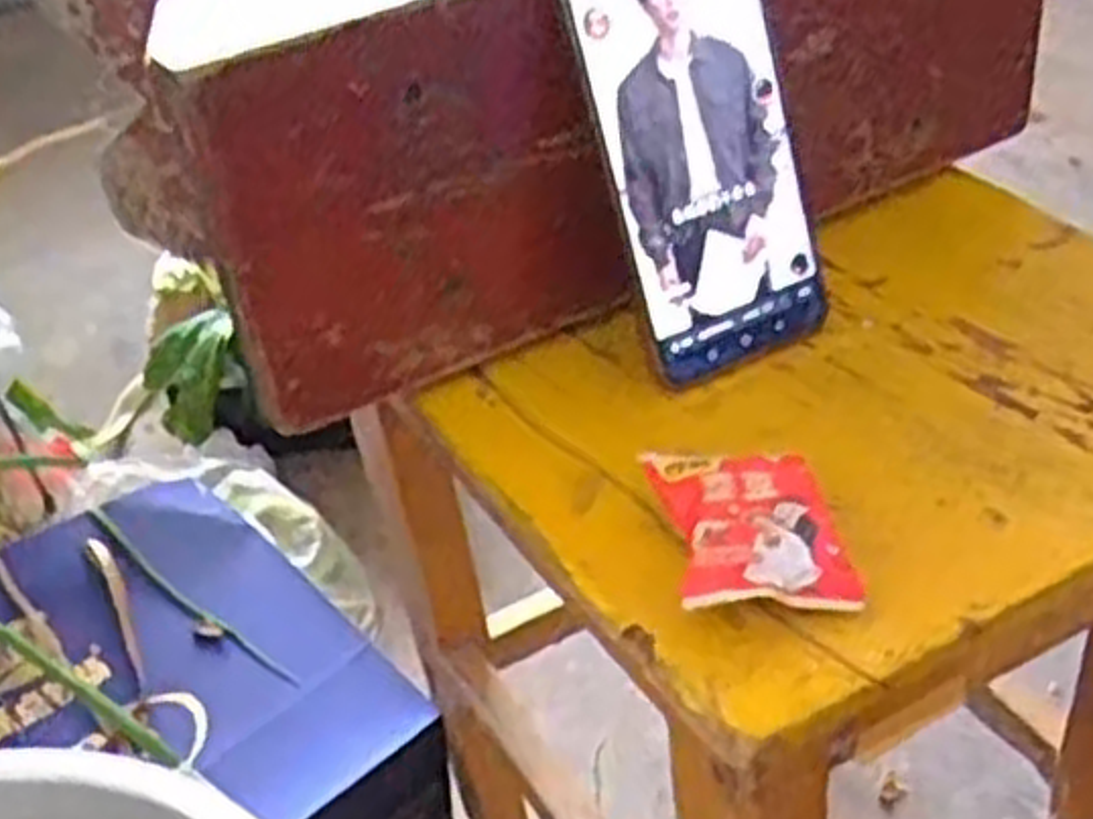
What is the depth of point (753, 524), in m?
0.41
